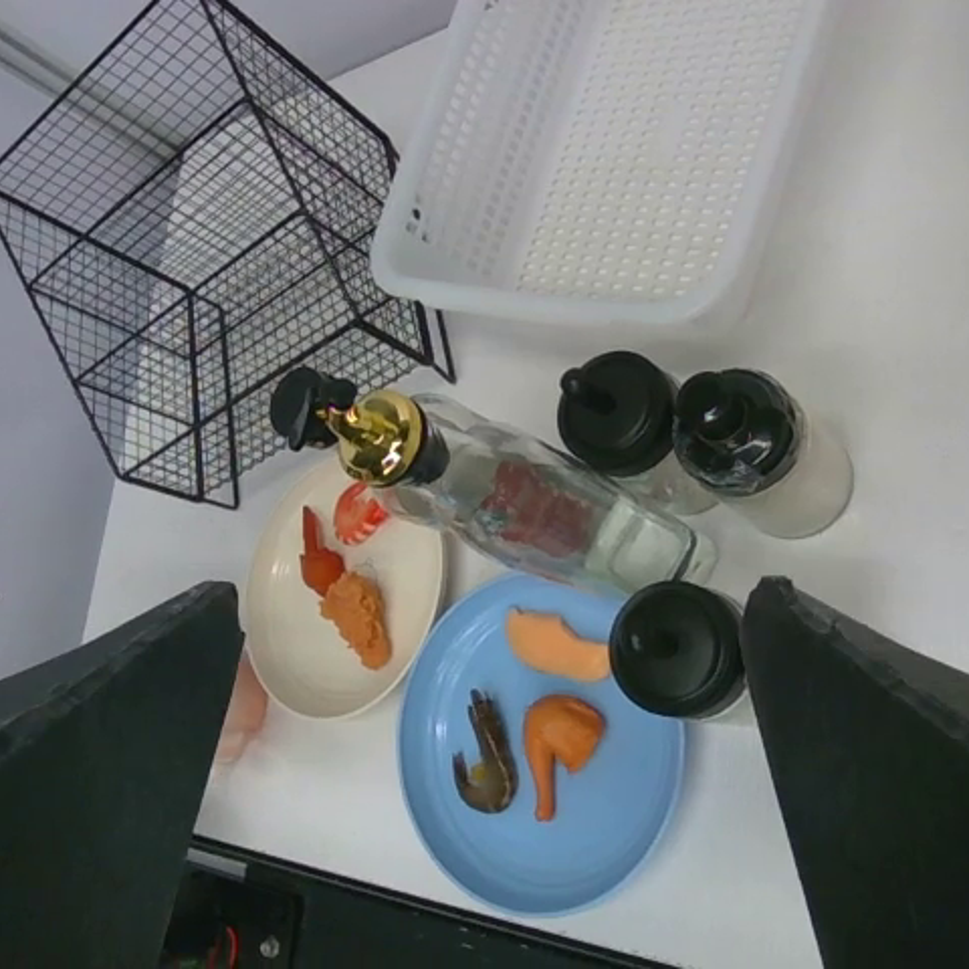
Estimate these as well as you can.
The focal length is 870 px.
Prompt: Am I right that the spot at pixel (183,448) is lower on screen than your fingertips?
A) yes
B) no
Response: B

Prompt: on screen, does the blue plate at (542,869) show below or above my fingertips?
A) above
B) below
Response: B

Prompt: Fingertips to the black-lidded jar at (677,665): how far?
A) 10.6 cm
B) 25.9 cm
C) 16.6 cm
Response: B

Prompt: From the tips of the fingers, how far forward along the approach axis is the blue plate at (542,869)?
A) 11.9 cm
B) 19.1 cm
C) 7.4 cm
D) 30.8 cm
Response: C

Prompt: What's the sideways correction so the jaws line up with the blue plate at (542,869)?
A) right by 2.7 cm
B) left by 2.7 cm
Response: A

